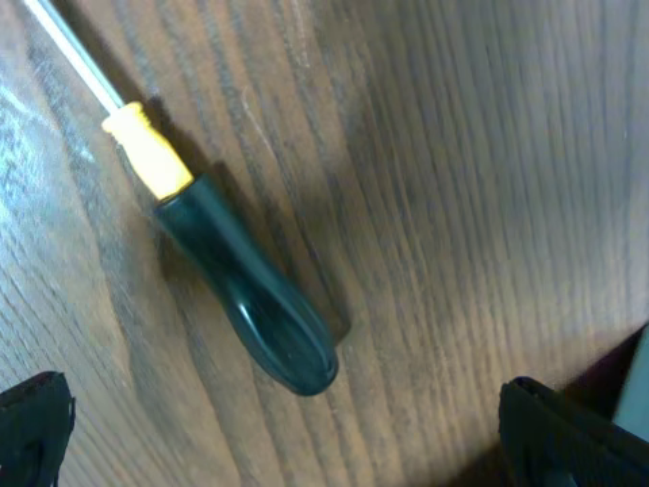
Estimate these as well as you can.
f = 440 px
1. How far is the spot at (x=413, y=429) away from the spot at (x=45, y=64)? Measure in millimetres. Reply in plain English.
From the spot at (x=413, y=429) to the spot at (x=45, y=64) it is 176 mm.
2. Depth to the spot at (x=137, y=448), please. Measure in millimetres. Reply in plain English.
The picture puts the spot at (x=137, y=448) at a depth of 139 mm.
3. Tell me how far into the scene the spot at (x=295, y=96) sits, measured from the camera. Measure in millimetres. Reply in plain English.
Seen from the camera, the spot at (x=295, y=96) lies at a depth of 127 mm.
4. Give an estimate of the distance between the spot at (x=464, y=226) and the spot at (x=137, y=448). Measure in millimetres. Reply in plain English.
The spot at (x=137, y=448) lies at a distance from the spot at (x=464, y=226) of about 135 mm.
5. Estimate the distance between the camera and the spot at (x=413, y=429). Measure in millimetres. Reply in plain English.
The camera is separated from the spot at (x=413, y=429) by 179 mm.
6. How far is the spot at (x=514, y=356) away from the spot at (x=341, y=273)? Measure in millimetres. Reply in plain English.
Between the spot at (x=514, y=356) and the spot at (x=341, y=273), the distance is 90 mm.
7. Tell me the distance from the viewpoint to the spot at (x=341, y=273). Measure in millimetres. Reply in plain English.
The picture puts the spot at (x=341, y=273) at a depth of 148 mm.
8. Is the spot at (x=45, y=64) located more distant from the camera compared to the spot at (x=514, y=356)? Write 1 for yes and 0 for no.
0
